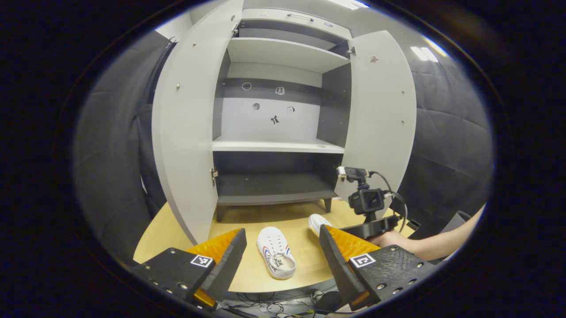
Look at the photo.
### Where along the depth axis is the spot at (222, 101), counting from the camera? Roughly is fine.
518 millimeters

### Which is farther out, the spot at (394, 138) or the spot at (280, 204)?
The spot at (280, 204)

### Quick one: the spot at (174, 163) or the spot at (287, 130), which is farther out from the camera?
The spot at (287, 130)

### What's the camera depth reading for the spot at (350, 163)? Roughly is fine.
467 millimeters

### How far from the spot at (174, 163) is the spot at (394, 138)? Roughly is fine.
484 millimeters

